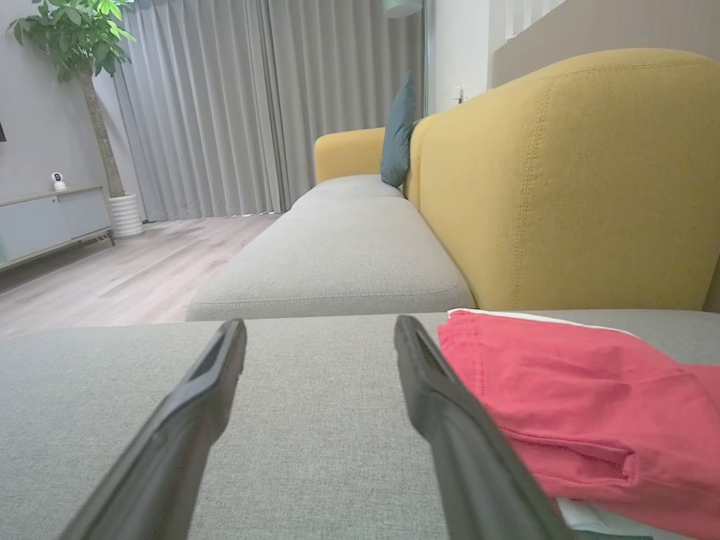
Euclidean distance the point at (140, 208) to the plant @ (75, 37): 166 centimetres
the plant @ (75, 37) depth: 263 centimetres
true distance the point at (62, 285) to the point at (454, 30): 274 centimetres
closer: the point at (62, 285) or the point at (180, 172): The point at (62, 285)
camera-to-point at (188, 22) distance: 333 centimetres
